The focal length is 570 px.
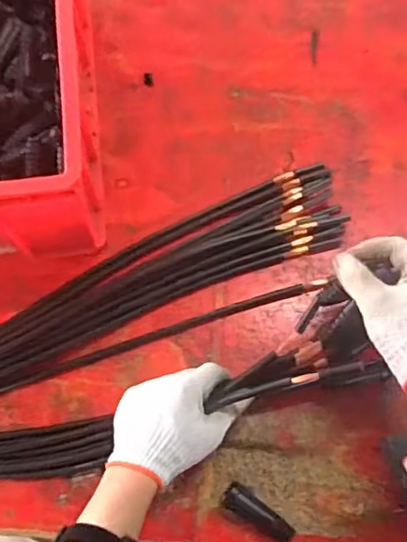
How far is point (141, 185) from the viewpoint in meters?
0.72

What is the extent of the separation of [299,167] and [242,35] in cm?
23.7

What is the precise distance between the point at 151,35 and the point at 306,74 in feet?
0.72

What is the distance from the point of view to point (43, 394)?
24.92 inches

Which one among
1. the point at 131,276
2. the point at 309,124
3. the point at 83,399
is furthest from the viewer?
the point at 309,124

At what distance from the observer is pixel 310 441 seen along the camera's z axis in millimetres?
595

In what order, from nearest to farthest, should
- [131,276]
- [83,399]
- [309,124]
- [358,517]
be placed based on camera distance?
[358,517], [83,399], [131,276], [309,124]

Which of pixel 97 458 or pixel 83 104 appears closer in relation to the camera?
pixel 97 458

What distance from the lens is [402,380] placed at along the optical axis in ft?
1.67

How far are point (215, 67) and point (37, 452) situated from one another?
1.830 ft

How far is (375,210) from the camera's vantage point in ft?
2.32

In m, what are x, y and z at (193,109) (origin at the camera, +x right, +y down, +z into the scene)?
(-0.012, -0.208, 0.802)

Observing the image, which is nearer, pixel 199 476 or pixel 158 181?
pixel 199 476

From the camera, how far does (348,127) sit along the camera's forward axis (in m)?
0.76

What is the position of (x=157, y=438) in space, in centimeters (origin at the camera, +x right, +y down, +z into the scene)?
(-4.4, 15.7, 52.1)

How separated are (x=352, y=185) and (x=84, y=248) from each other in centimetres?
33.2

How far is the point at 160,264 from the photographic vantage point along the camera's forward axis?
69.4cm

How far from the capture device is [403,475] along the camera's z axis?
0.46 metres

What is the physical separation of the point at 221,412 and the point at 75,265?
10.45 inches

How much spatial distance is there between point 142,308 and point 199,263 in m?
0.09

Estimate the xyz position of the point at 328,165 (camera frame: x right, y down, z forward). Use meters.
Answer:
(0.154, -0.126, 0.728)

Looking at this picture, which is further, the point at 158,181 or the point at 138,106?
the point at 138,106

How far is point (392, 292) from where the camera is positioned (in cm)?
51.4
